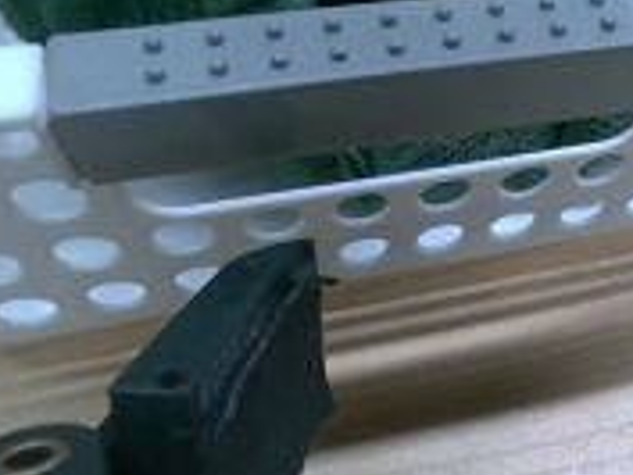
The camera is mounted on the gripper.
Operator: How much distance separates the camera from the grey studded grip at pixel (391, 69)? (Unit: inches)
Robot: 3.4 inches.
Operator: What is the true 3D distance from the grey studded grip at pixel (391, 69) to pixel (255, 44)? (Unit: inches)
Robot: 0.6 inches.
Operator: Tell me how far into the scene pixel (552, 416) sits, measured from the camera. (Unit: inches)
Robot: 5.5 inches.
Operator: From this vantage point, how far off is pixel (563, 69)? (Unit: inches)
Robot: 3.5 inches.
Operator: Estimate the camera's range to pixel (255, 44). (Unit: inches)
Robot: 3.5 inches.
